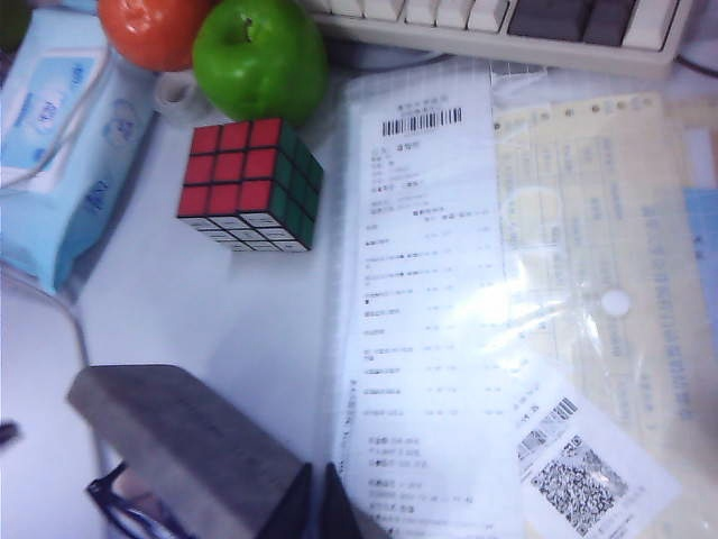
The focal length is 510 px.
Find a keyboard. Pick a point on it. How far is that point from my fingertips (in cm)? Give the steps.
Where the fingertips would meet: pixel (317, 466), depth ~ 9.6 cm
Keyboard: pixel (609, 36), depth ~ 25.8 cm
Ahead = object depth - fingertip depth = 25.8 - 9.6 = 16.2 cm
Right of the fingertips ~ 13.2 cm
Down from the fingertips ~ -15.4 cm
Total distance = sqrt(ahead**2 + right**2 + down**2) = sqrt(16.2**2 + 13.2**2 + (-15.4)**2) = 26.0 cm
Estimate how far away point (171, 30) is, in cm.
31.7
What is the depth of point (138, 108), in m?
0.374
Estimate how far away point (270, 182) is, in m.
0.269
